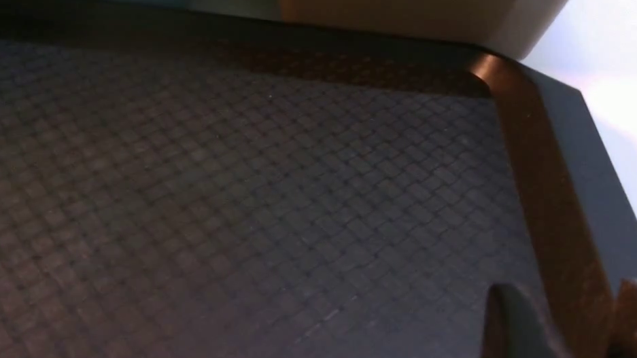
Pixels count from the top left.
Q: What's the distance to the surface at (359,343) from the camera position in inches? Just the number.
A: 9.4
Q: From this vantage point, how far off is the surface at (30,172) in inches? Just the number.
A: 11.5
Q: What depth would a depth sensor at the camera report for the surface at (216,236) in inches? Just the number.
A: 10.7
Q: Estimate depth: the surface at (90,221). [inches] Just the number.
A: 10.7
